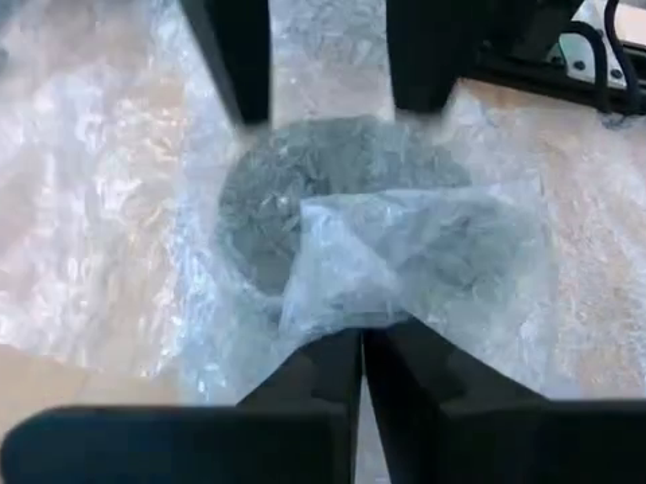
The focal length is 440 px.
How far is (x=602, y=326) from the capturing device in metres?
0.23

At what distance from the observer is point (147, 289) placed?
20.5cm

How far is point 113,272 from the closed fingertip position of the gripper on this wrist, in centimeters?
14.8

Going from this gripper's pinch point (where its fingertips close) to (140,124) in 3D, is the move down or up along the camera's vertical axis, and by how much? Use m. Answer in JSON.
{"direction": "up", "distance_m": 0.089}

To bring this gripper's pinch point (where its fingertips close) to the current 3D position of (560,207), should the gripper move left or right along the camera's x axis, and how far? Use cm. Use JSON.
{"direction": "right", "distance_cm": 14.2}

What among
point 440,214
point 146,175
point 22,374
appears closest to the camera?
point 440,214

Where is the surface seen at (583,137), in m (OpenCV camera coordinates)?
(0.193, -0.077, 0.323)

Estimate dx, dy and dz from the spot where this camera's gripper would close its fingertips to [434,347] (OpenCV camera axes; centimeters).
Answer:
(0.9, -0.1, -3.4)

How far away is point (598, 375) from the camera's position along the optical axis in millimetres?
219

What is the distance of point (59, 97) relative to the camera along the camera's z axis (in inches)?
10.33

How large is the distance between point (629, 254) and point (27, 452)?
315 millimetres

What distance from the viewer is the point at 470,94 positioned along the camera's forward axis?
0.33 metres

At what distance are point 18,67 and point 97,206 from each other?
0.12 metres

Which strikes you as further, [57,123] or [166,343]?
[57,123]

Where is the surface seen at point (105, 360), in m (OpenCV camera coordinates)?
(-0.093, 0.051, 0.186)

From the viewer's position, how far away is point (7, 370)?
0.18 meters

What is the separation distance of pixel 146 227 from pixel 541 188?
24.3cm

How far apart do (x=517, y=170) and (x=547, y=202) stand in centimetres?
2.9

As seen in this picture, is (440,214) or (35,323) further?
(35,323)

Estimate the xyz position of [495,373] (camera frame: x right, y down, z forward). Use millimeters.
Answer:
(26, 20, 66)

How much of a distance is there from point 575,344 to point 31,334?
0.26 m

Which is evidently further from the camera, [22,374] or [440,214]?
[22,374]

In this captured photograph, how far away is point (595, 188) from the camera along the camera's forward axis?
29.5cm

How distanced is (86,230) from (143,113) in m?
0.09

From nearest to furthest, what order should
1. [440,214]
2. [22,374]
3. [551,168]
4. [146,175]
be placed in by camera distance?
[440,214], [22,374], [146,175], [551,168]

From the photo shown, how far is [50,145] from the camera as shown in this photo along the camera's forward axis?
0.24m

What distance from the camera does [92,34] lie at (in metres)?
0.30
